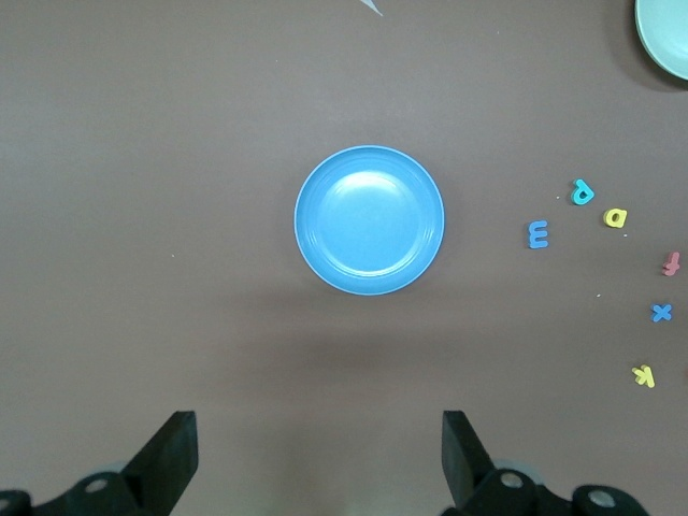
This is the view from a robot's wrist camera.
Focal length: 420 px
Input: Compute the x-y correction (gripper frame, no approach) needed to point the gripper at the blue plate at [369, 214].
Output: Move 3.9 centimetres to the right and 9.2 centimetres up.
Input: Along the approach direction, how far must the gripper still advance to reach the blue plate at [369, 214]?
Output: 41.1 centimetres forward.
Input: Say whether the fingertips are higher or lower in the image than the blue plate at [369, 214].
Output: The fingertips are lower in the image.
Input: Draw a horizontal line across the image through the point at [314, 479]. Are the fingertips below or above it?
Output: The fingertips appear above the point at [314, 479] in the image.
